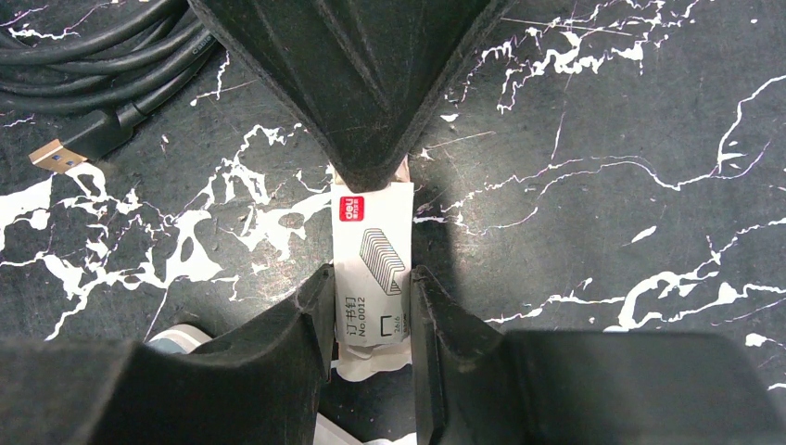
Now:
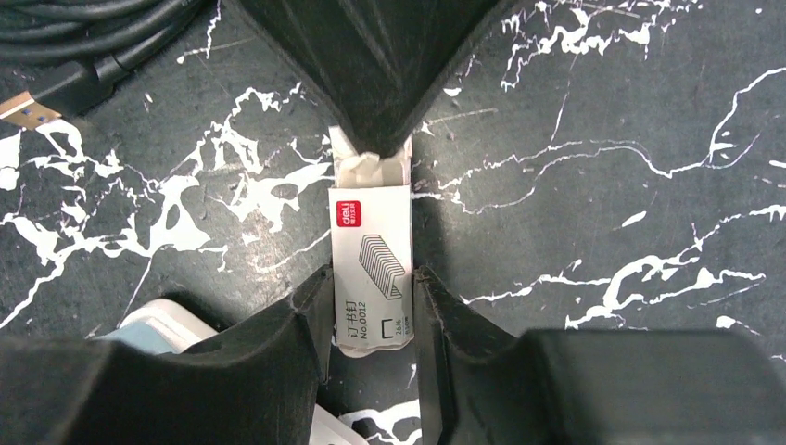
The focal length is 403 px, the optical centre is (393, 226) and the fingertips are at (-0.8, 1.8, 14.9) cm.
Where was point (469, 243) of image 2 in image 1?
[474, 265]
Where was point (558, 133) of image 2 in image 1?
[557, 151]
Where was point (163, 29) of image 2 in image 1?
[177, 76]
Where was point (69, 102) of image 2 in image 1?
[94, 146]
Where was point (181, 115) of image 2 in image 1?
[194, 153]
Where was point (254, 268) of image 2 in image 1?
[264, 296]
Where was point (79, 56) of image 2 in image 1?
[103, 104]
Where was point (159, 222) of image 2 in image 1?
[175, 255]
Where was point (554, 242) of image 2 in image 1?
[562, 261]
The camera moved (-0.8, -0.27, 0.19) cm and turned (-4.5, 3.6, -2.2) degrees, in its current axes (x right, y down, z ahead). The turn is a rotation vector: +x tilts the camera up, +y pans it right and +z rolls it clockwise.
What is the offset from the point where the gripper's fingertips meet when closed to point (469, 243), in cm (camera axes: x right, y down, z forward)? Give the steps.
In image 1: (474, 265)
Lens distortion: small
Without the rotation = (474, 265) rotated by (4.5, -3.6, 2.2) degrees = (447, 236)
Shift in x = 447 - 469 = -22 px
Pixels from centre = 447 - 393 = 54 px
Depth = (focal length * move right - pixels from centre * move ahead) / shift = (403 * (-0.8) - 54 * 0.19) / (-22) = (-322.4 - 10.26) / (-22) = -332.66 / (-22) = 15.1 cm
Right of the camera = (x - centre x) * depth / focal length = (469 - 393) * 15.1 / 403 = 2.8 cm
Down from the camera = (y - centre y) * depth / focal length = (243 - 226) * 15.1 / 403 = 0.6 cm
From the fingertips = (right, down, depth) - fingertips = (2.8, 0.6, 15.1) - (-0.8, 1.8, 14.9) = (3.6, -1.2, 0.2) cm
If I closed now, would that point be between the fingertips? maybe
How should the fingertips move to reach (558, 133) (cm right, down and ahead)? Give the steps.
In image 1: (557, 151)
Lens distortion: small
Without the rotation = (557, 151) rotated by (4.5, -3.6, 2.2) degrees = (534, 126)
Shift in x = 534 - 558 = -24 px
Pixels from centre = 534 - 393 = 141 px
Depth = (focal length * move right - pixels from centre * move ahead) / shift = (403 * (-0.8) - 141 * 0.19) / (-24) = (-322.4 - 26.79) / (-24) = -349.19 / (-24) = 14.5 cm
Right of the camera = (x - centre x) * depth / focal length = (558 - 393) * 14.5 / 403 = 5.9 cm
Down from the camera = (y - centre y) * depth / focal length = (133 - 226) * 14.5 / 403 = -3.3 cm
From the fingertips = (right, down, depth) - fingertips = (5.9, -3.3, 14.5) - (-0.8, 1.8, 14.9) = (6.7, -5.1, -0.4) cm
If I closed now, would that point be between the fingertips? no
